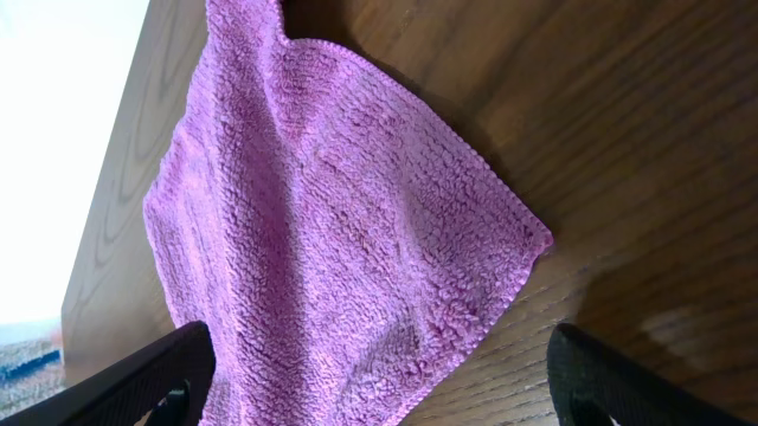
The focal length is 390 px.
(1) For alignment with the cloth near [348, 243], is a left correction of the hand required?
Solution: yes
(2) How far is the cloth near [348, 243] in front of your fingers, counting only the direction they point in m? Just the number.
Solution: 0.067
